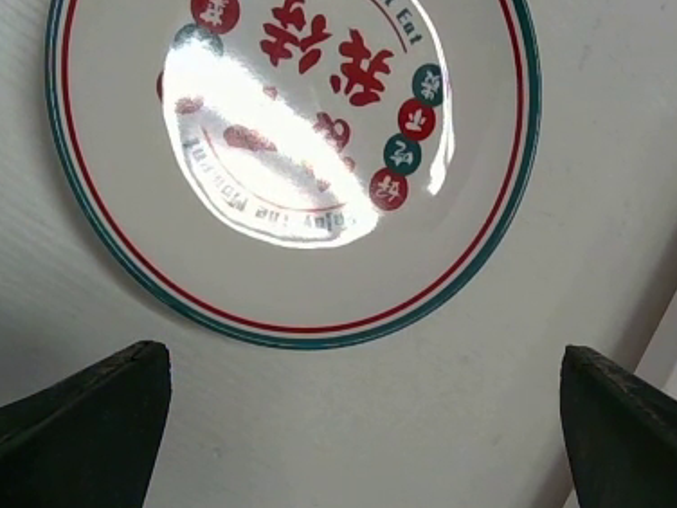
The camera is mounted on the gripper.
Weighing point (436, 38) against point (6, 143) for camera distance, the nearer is point (6, 143).
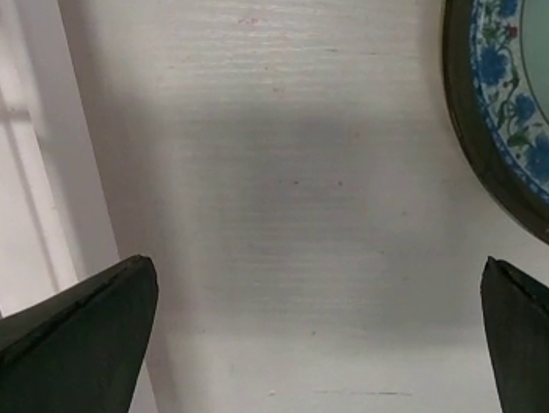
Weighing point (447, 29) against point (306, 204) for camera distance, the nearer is point (447, 29).
